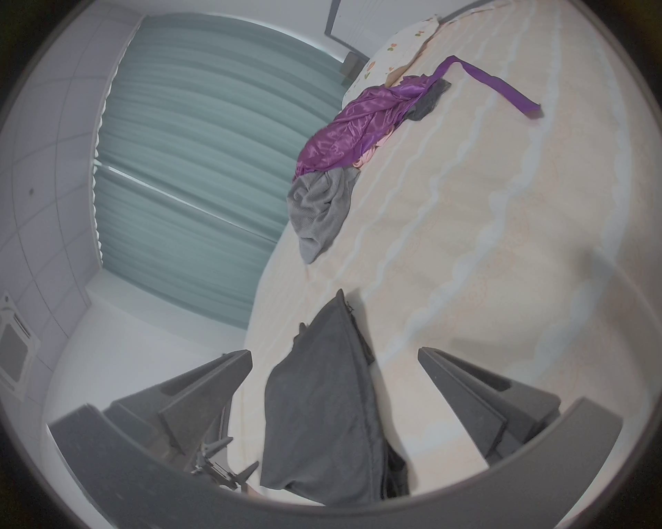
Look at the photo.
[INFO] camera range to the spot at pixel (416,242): 6.4 in
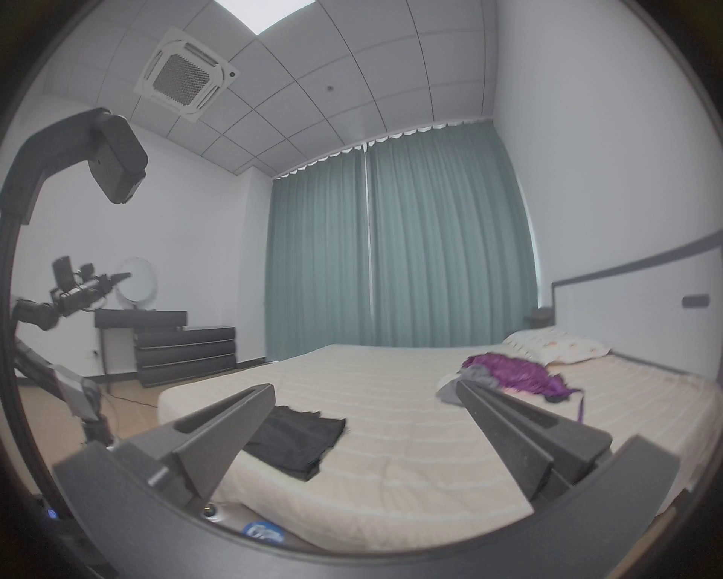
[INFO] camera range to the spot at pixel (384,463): 13.4 in
